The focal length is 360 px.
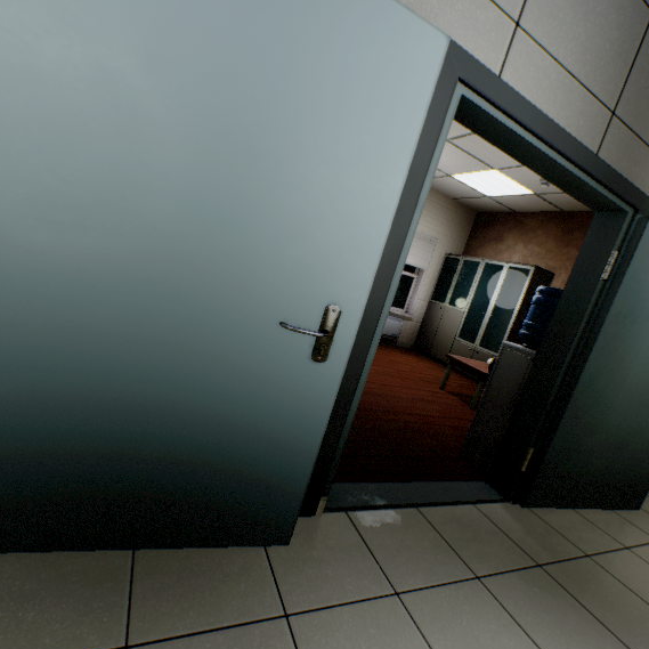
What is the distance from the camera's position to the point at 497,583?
1703 mm

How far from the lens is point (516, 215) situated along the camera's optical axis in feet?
23.1

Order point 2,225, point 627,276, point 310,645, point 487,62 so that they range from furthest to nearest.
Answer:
point 627,276 → point 487,62 → point 310,645 → point 2,225

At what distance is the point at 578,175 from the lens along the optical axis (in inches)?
76.7

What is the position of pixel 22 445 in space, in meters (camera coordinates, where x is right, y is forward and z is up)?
(-0.92, 1.14, -0.37)

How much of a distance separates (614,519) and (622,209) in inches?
92.2

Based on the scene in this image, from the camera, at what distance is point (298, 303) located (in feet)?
4.27

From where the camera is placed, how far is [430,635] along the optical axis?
1336mm

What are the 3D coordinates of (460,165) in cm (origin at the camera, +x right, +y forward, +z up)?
(213, 570, 247)

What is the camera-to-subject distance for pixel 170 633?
1.12 m

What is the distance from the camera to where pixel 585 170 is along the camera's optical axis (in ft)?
6.33

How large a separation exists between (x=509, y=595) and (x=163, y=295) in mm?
1995

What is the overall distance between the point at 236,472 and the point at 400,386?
3667 millimetres

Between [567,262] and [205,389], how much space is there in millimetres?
6569

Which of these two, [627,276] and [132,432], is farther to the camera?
[627,276]

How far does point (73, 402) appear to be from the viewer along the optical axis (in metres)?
1.16

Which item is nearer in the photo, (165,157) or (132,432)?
(165,157)

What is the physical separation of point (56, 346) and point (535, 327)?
295cm

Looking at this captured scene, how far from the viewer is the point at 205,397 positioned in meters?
1.28

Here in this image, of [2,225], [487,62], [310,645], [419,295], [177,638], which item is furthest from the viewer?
[419,295]

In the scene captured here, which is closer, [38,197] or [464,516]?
[38,197]

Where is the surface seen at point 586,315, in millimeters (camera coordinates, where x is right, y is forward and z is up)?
(1707, 2307, 57)

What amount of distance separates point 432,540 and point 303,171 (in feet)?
6.22
